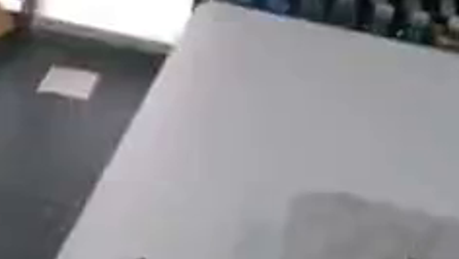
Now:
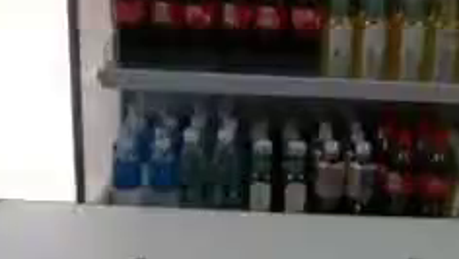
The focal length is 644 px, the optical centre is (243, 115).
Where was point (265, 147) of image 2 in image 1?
[386, 11]
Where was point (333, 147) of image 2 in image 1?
[458, 23]
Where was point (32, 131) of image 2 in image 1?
out of view
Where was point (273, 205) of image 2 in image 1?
hidden
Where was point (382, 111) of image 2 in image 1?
out of view
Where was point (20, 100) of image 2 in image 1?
out of view
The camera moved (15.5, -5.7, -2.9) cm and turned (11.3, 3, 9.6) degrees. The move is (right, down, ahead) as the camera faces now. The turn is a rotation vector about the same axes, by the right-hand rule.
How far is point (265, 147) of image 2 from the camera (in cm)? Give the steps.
Match in image 1: (386, 11)
Lens distortion: small
Corrected for the turn = (386, 11) rotated by (-11.3, -3, -9.6) degrees = (341, 120)
Parallax in x = 341 - 265 = 76 px
Pixels from centre = 341 - 243 = 98 px
Depth = (focal length * move right - pixels from centre * move ahead) / parallax = (644 * 15.5 - 98 * (-2.9)) / 76 = (9982 - (-284.2)) / 76 = 10266.2 / 76 = 135.1 cm
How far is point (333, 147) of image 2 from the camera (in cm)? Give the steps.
Match in image 1: (458, 23)
Lens distortion: small
Corrected for the turn = (458, 23) rotated by (-11.3, -3, -9.6) degrees = (411, 120)
Parallax in x = 411 - 333 = 78 px
Pixels from centre = 411 - 243 = 168 px
Depth = (focal length * move right - pixels from centre * move ahead) / parallax = (644 * 15.5 - 168 * (-2.9)) / 78 = (9982 - (-487.2)) / 78 = 10469.2 / 78 = 134.2 cm
